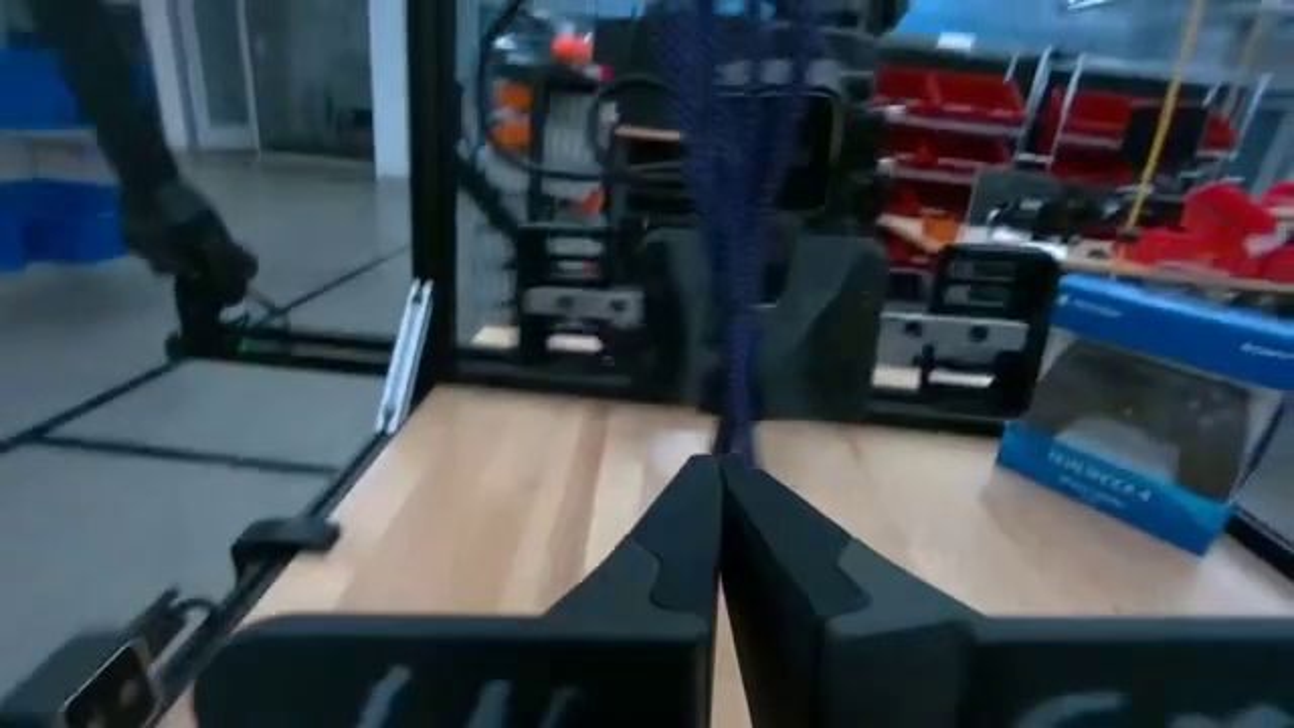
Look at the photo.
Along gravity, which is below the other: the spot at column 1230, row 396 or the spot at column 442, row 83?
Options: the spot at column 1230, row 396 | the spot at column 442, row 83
the spot at column 1230, row 396

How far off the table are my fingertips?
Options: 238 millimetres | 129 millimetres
238 millimetres

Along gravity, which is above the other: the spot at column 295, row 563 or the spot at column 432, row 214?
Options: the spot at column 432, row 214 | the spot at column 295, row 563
the spot at column 432, row 214

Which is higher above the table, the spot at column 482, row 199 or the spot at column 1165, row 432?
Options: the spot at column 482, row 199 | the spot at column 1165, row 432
the spot at column 482, row 199

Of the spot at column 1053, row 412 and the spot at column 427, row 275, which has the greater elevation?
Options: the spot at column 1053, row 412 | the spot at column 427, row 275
the spot at column 427, row 275

